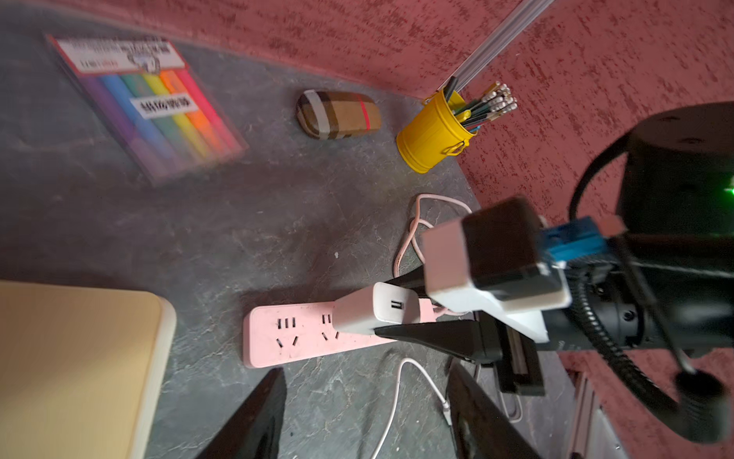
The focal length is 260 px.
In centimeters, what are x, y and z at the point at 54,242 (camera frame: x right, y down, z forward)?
(-21.6, 0.9, 18.0)

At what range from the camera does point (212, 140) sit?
0.27 m

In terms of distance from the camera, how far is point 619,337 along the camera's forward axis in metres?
0.15

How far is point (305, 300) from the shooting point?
0.900ft

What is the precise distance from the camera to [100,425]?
5.52 inches

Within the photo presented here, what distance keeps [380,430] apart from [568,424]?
458 mm

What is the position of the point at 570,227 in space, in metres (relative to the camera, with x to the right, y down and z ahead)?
(0.075, -0.001, 0.097)

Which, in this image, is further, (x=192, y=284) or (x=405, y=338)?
(x=192, y=284)

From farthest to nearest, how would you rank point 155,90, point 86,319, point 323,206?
point 323,206
point 155,90
point 86,319

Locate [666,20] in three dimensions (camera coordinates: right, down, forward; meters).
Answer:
(0.511, -0.333, 0.449)

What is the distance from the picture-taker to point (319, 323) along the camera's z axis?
24.4 centimetres

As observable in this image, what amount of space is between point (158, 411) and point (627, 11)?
0.84 meters

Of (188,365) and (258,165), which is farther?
(258,165)

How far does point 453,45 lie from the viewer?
0.58m

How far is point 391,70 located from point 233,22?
1.035 feet

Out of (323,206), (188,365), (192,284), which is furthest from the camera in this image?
(323,206)

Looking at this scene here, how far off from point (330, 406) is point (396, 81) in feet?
1.94

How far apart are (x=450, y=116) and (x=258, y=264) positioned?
0.36m

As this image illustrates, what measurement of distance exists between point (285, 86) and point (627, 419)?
0.93 meters

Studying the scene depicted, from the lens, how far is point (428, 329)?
6.97 inches

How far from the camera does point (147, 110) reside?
0.774 feet

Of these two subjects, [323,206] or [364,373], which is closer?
[364,373]

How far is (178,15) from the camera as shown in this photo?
0.31 meters
